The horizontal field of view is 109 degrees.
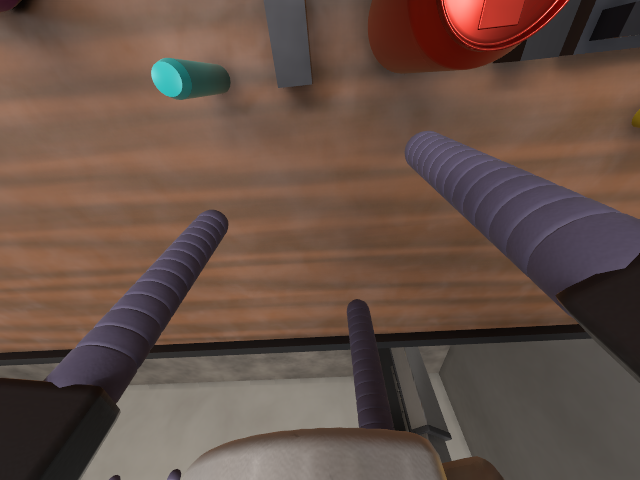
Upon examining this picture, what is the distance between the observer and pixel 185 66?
130mm

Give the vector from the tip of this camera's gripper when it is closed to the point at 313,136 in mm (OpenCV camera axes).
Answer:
(-11, -93, 73)

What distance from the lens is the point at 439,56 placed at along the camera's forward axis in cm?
9.6

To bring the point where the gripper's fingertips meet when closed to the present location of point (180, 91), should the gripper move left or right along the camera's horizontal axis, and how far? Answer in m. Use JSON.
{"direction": "left", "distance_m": 0.084}

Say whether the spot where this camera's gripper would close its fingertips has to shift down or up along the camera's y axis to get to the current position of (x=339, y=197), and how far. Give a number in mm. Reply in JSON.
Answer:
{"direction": "up", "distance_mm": 43}

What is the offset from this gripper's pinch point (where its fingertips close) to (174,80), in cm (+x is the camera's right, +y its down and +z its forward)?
(-8.5, -8.4, -1.5)

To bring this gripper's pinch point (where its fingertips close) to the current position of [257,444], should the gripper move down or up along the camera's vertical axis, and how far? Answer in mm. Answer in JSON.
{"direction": "down", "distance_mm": 36}

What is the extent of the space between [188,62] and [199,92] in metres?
0.015

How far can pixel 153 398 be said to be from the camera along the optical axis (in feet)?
7.702

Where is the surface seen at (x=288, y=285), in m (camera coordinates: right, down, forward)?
(-0.046, 0.066, 0.329)

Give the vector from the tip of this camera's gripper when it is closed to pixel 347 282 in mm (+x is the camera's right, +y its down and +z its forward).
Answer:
(34, 65, 185)

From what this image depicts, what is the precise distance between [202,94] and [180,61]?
23mm

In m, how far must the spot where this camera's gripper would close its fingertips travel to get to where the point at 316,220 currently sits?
0.127

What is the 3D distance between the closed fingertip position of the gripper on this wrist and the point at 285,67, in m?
0.122

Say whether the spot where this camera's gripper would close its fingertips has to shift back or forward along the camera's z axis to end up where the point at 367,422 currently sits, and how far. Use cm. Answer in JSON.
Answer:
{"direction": "back", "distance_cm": 3.3}

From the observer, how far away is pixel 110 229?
27.4 cm

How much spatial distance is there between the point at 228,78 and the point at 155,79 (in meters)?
0.075

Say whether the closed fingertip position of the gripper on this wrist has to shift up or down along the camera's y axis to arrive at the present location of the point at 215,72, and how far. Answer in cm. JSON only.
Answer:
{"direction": "up", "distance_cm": 11.7}

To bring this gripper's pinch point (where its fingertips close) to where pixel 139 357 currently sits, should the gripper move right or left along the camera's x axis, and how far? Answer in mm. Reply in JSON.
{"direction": "left", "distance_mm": 58}

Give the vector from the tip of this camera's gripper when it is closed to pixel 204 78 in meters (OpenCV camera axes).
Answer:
(-0.080, -0.100, 0.006)
